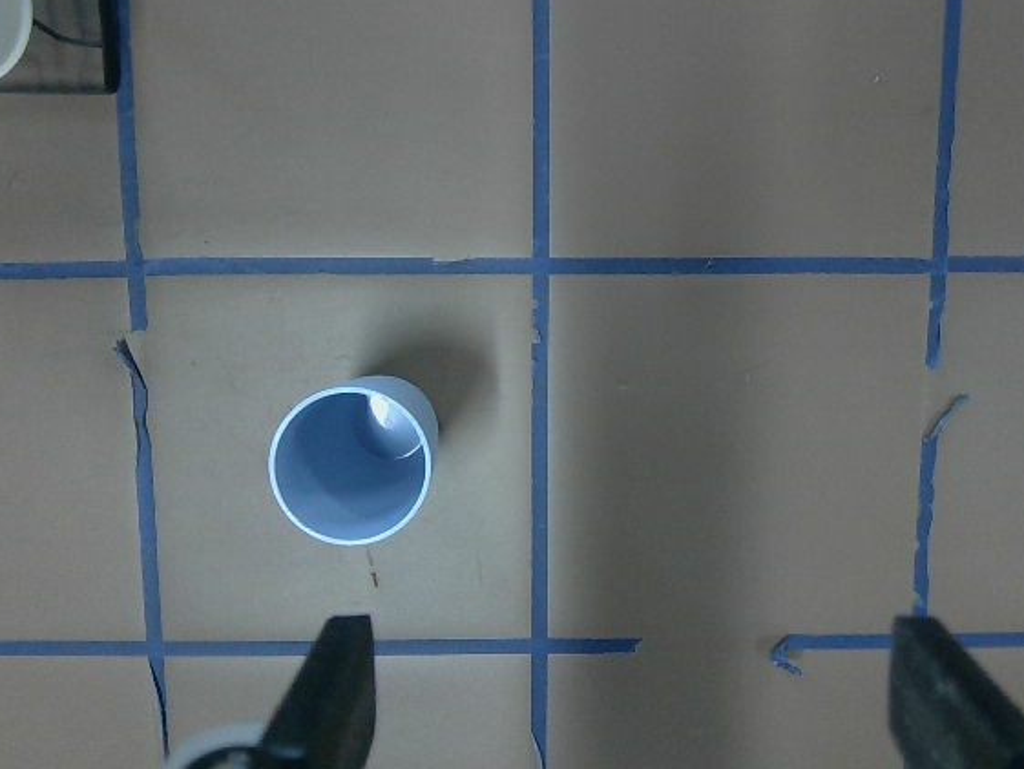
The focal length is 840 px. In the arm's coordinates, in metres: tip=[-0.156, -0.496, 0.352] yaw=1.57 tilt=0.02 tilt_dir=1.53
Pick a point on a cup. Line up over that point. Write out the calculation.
Cup: pixel (349, 463)
Going straight down, the gripper lands at: (571, 366)
Offset right in the picture: about -0.133 m
Offset up in the picture: about -0.054 m
Picture right, in the arm's axes = (cos(yaw), sin(yaw)) = (cos(1.57), sin(1.57)) = (0.001, 1.000)
Picture up, in the arm's axes = (-sin(yaw), cos(yaw)) = (-1.000, 0.001)
Move = offset right * picture right + offset up * picture up = -0.133 * (0.001, 1.000) + (-0.054) * (-1.000, 0.001) = (0.054, -0.133) m
New position = tip + move = (-0.156, -0.496) + (0.054, -0.133) = (-0.102, -0.629) m
Length of the move = sqrt(0.054^2 + (-0.133)^2) = 0.144 m
Lined up to begin with (within 0.02 m)? 0.144 >= 0.02, so no
